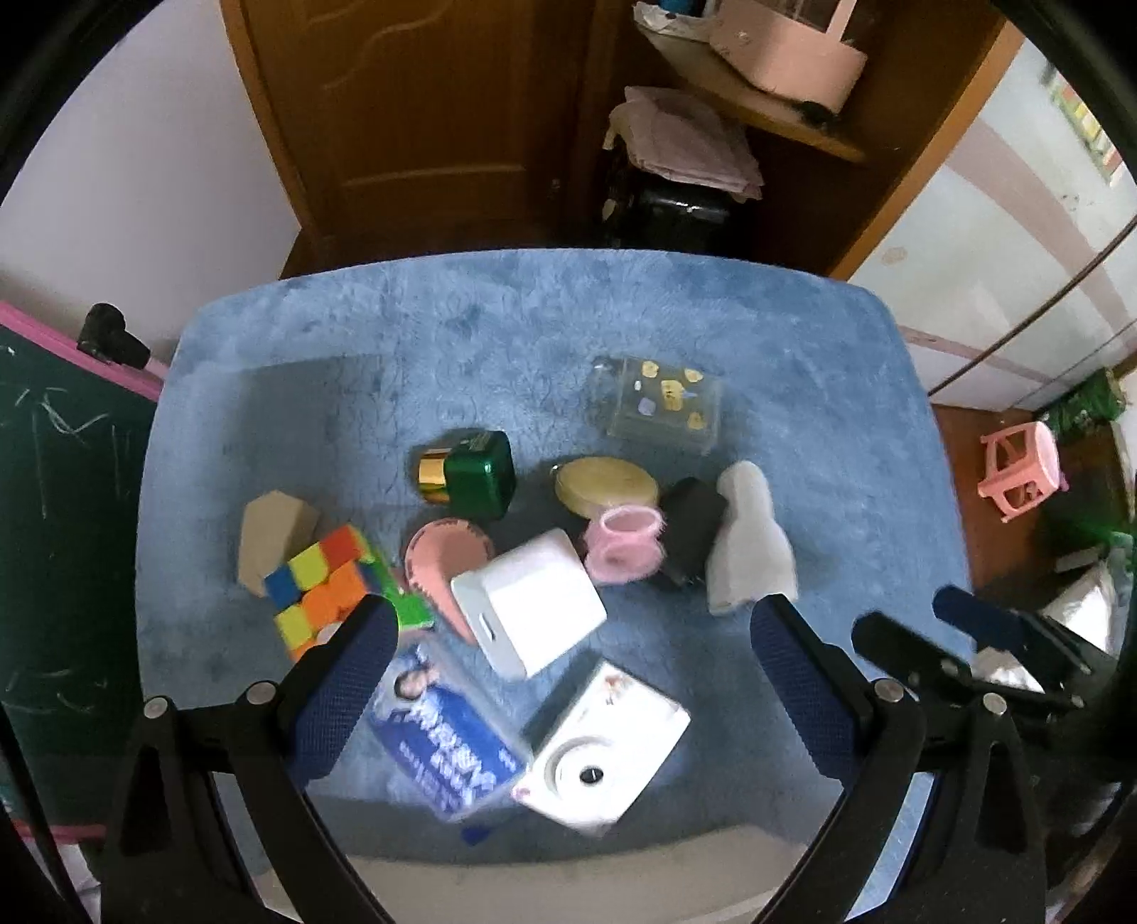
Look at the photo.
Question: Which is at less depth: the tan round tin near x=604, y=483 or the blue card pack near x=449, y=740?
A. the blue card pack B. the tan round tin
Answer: A

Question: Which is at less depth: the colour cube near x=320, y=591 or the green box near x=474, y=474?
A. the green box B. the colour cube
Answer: B

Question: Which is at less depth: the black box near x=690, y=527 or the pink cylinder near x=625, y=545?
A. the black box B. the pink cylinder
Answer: B

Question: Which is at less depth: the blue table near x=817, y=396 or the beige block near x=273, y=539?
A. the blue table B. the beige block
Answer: B

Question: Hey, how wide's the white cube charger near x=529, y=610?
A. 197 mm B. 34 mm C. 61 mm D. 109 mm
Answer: C

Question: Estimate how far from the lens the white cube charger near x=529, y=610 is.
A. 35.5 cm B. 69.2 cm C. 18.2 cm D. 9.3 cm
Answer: C

